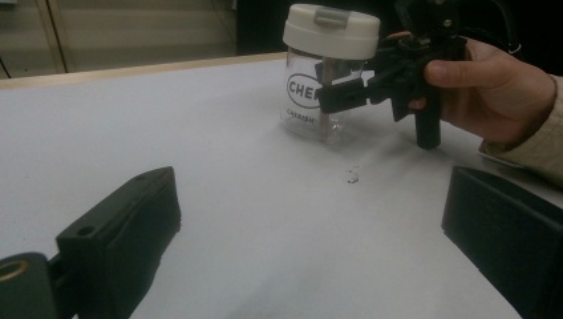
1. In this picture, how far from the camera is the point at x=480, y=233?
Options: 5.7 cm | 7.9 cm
7.9 cm
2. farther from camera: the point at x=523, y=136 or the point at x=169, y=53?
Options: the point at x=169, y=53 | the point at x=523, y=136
the point at x=169, y=53
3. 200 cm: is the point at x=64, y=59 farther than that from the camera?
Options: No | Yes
No
